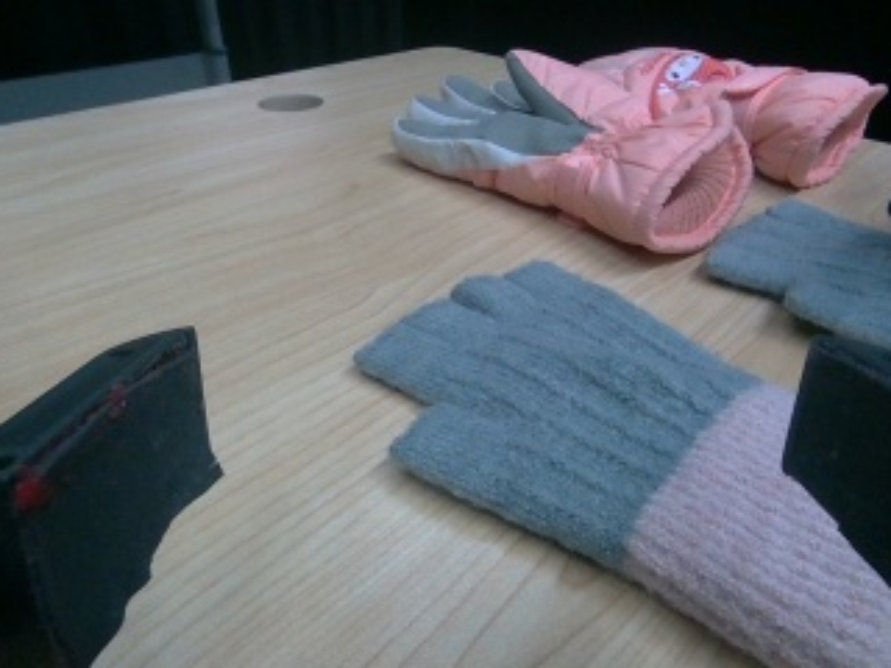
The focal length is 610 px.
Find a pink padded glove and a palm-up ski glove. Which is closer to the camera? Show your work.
Pink padded glove: at (803, 109), depth: about 31.6 cm
Palm-up ski glove: at (647, 176), depth: about 25.0 cm
Compare the depths: 25.0 < 31.6
Answer: palm-up ski glove
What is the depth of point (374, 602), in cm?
13.8
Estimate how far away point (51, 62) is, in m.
1.489
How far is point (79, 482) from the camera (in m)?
0.066
